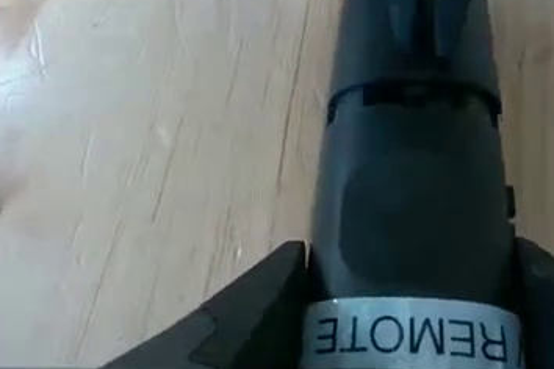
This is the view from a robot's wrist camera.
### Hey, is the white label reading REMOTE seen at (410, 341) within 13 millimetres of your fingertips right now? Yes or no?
No

